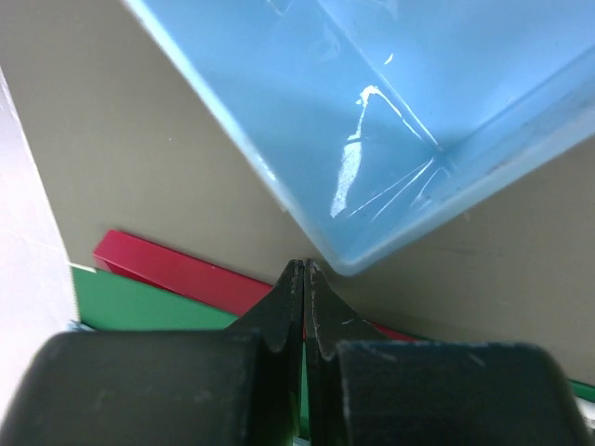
which one closer to camera, pixel (157, 231) or pixel (47, 173)? Answer: Pixel (157, 231)
checking depth order, pixel (191, 139) or pixel (23, 235) nearer the camera? Answer: Pixel (191, 139)
Based on this photo, what's the distance between pixel (469, 56) and pixel (157, 231)? Answer: Approximately 6.9 inches
